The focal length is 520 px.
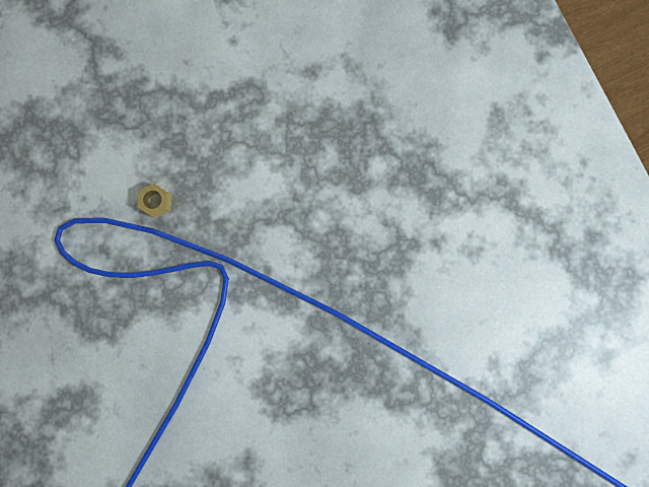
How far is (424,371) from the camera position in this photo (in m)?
0.34

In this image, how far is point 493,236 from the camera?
347mm

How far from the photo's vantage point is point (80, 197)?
0.36 metres

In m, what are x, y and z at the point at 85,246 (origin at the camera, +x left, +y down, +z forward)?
(0.164, 0.002, 0.353)

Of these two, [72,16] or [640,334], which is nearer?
[640,334]

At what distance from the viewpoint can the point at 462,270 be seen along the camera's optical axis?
346 mm

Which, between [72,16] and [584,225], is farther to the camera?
[72,16]

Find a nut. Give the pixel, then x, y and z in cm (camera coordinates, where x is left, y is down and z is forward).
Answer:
[146,197], at (12.1, -3.1, 35.0)

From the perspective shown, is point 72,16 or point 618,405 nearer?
point 618,405

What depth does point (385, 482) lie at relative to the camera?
0.33m

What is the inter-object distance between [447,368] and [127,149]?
0.26 m

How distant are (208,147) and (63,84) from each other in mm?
114

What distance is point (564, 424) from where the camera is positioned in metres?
0.34

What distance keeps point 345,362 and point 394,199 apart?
115mm

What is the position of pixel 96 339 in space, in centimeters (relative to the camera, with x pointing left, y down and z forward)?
(15.3, 6.4, 34.7)

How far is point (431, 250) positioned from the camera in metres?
0.35

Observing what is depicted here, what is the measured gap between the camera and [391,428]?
0.34 metres

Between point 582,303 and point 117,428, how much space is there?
12.56 inches
